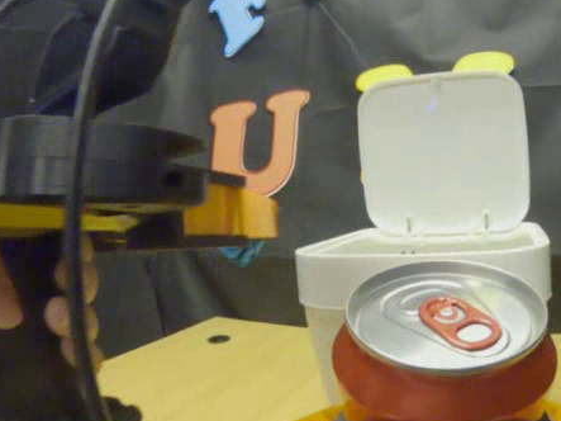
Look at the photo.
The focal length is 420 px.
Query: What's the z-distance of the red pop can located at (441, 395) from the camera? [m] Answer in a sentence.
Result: From the viewpoint of this photo, the red pop can located at (441, 395) is 0.080 meters away.
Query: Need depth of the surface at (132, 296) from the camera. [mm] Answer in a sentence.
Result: The distance from the camera to the surface at (132, 296) is 1051 millimeters.
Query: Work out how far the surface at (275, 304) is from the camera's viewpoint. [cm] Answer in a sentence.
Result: Seen from the camera, the surface at (275, 304) lies at a depth of 100.3 centimeters.
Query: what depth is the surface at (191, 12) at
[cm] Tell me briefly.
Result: The surface at (191, 12) is at a depth of 126.5 centimeters.
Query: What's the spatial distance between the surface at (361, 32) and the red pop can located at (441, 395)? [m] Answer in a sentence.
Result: The straight-line distance between the surface at (361, 32) and the red pop can located at (441, 395) is 0.974 meters.
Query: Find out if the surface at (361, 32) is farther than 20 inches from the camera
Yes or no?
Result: yes
